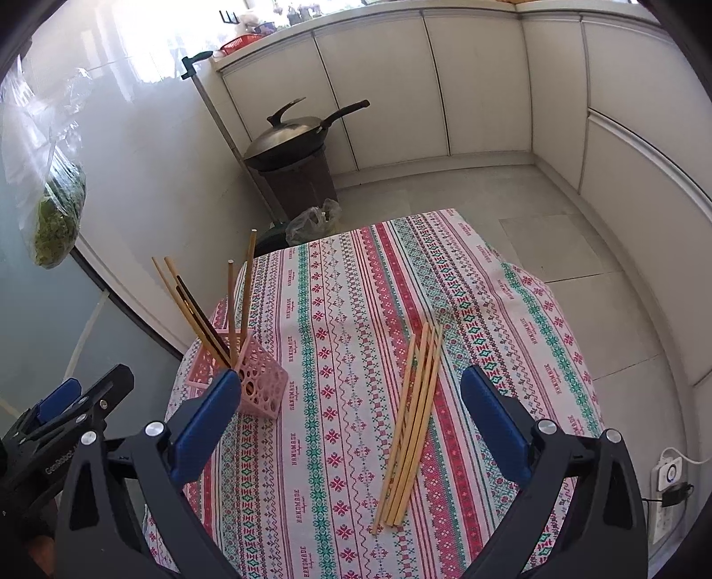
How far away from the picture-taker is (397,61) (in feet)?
2.35

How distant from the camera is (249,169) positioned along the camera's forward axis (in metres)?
0.80

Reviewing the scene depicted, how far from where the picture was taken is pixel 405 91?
2.664 ft

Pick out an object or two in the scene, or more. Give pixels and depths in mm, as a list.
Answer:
- worktop (356, 311): 377 mm

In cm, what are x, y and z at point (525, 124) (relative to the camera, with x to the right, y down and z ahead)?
(74.1, -72.3, 82.2)

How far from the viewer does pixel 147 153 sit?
48.5 centimetres

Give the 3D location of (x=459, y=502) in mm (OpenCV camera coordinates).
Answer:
(105, 201, 194)

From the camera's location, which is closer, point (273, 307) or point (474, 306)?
point (474, 306)

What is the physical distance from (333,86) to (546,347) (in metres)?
1.05

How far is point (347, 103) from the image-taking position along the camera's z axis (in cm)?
86.4

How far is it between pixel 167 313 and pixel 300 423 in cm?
34.3

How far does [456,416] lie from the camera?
0.26 metres

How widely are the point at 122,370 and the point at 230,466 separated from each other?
0.762 feet

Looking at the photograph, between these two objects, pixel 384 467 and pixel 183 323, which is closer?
pixel 384 467

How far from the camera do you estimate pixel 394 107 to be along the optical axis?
867 millimetres

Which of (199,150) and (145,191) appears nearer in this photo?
(145,191)

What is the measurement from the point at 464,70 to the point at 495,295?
94.9cm

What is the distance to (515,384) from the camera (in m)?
0.25
